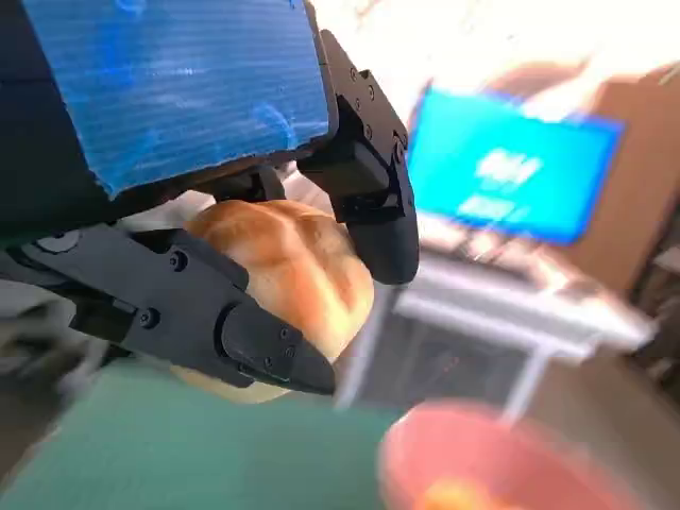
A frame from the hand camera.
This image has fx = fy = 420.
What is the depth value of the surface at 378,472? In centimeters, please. 41 centimeters
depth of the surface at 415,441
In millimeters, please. 351 millimeters
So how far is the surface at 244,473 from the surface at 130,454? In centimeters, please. 10 centimeters
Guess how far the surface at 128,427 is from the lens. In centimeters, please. 37 centimeters
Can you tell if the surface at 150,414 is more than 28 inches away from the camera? No
